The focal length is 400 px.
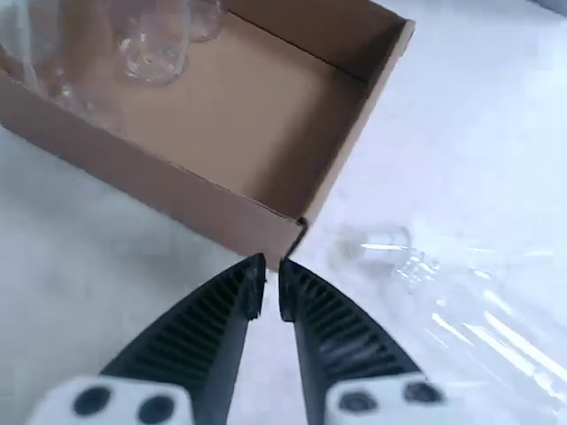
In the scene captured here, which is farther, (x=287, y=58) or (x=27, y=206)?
(x=287, y=58)

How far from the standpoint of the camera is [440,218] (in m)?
0.23

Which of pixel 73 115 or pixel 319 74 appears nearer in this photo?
pixel 73 115

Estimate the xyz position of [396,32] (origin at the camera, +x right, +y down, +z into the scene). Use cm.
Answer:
(6.0, -10.4, 23.0)

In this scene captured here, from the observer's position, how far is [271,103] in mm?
240

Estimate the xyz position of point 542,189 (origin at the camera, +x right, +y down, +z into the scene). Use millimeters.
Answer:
(165, -15, 263)

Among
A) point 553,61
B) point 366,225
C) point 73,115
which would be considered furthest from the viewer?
point 553,61

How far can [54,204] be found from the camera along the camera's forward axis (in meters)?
0.18

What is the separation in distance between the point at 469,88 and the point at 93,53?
0.25 meters

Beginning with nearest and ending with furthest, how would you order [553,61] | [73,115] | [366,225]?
[73,115], [366,225], [553,61]

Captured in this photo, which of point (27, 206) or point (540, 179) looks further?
point (540, 179)

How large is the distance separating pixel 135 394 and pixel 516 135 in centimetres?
29.3

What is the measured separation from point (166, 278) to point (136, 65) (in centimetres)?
12.5

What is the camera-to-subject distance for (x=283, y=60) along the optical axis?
259mm

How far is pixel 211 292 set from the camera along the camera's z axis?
0.370 feet

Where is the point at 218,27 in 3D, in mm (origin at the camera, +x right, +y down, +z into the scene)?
(-46, -117, 253)

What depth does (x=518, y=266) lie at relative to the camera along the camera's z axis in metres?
0.23

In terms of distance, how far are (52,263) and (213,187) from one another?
8.3 centimetres

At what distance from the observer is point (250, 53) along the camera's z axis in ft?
0.83

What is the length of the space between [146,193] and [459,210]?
0.17m

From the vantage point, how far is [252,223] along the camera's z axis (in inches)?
6.39

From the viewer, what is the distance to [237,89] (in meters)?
0.24

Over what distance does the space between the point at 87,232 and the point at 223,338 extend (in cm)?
11.7
